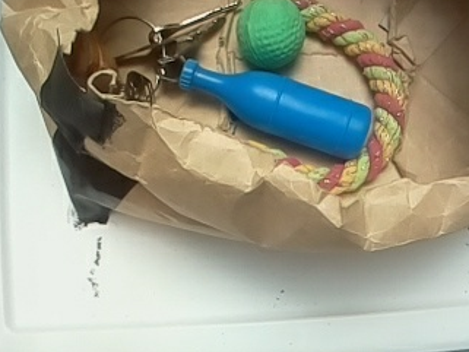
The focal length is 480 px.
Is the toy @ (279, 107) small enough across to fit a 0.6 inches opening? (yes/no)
no
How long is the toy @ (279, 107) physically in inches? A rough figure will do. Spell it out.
four inches
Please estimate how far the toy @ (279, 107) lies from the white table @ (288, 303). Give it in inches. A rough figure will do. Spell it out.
four inches
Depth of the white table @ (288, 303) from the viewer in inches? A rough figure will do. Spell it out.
eleven inches
